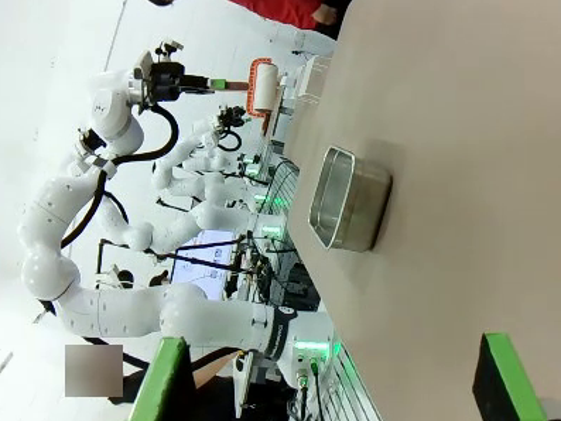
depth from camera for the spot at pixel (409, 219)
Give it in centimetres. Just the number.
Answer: 55.3
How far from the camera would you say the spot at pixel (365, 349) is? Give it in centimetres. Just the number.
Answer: 58.7
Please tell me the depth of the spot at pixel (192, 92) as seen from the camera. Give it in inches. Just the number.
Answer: 45.8
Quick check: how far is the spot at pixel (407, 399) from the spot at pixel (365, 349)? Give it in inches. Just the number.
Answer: 5.4
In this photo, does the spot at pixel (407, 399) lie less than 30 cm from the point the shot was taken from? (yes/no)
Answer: no
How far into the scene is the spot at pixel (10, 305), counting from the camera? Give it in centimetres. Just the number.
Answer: 445.4
